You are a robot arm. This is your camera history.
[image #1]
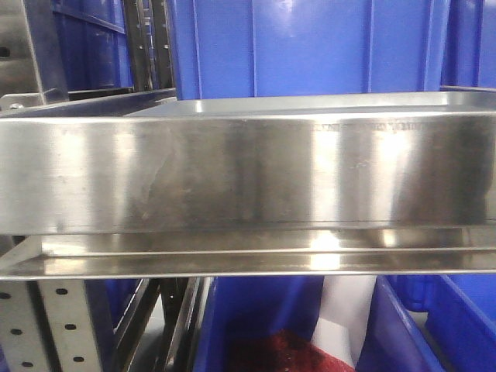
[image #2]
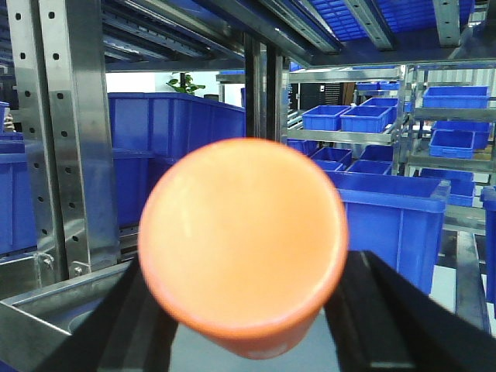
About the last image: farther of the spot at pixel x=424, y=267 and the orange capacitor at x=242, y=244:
The spot at pixel x=424, y=267.
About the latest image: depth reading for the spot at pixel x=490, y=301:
57.5 centimeters.
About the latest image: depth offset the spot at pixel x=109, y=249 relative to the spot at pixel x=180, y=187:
49.0 centimeters.
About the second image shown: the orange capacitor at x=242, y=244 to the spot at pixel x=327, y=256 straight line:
1.7 centimeters.
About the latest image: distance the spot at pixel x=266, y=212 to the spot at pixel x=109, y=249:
54.7 centimeters.
